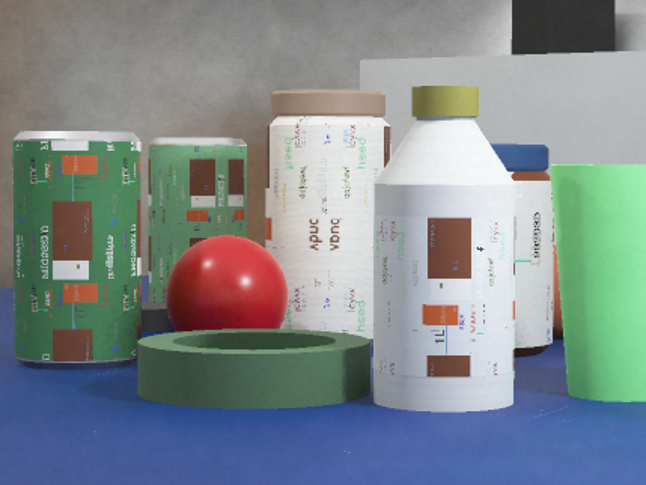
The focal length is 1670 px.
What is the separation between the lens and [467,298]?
0.717 m

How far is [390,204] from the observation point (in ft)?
2.383

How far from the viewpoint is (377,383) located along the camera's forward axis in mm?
740

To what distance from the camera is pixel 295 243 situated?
3.109 feet

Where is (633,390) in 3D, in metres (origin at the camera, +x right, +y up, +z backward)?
(0.139, -0.067, -0.748)

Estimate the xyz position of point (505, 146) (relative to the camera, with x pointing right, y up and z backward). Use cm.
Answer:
(9.9, 5.2, -90.6)

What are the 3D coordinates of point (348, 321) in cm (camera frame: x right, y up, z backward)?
(1.4, -4.5, -94.7)

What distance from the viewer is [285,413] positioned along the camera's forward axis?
715 mm

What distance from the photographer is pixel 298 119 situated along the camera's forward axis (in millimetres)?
947

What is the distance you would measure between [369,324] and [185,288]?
12.2cm

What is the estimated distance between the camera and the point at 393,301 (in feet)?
2.385

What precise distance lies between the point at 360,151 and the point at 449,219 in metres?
0.237

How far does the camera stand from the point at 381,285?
73.4 cm

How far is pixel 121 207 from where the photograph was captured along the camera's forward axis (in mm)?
864

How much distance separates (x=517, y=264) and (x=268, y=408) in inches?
9.03
